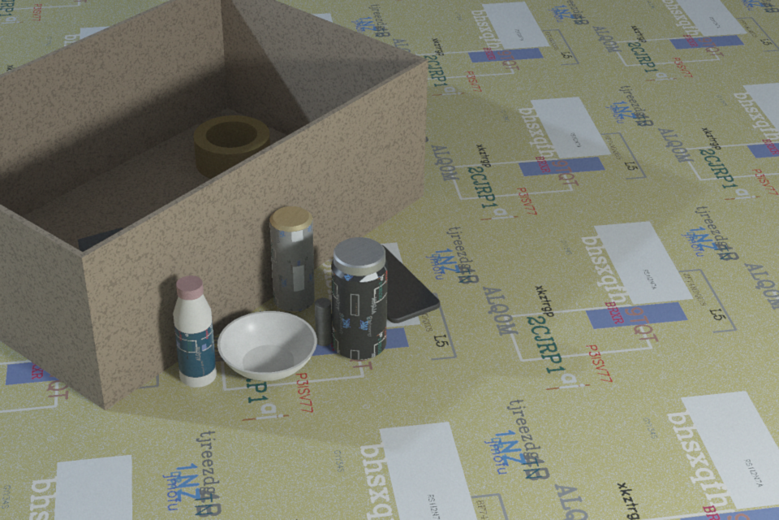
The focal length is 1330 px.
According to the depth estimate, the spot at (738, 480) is 1.47 m from the camera.
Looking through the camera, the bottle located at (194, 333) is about 1.53 m away.
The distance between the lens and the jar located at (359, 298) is 1.56 m.
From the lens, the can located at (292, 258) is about 1.65 m away.
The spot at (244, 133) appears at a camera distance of 2.00 m.
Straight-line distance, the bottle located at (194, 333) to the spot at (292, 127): 0.58 m.
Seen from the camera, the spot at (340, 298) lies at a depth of 1.57 m.
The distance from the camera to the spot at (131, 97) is 1.94 m.
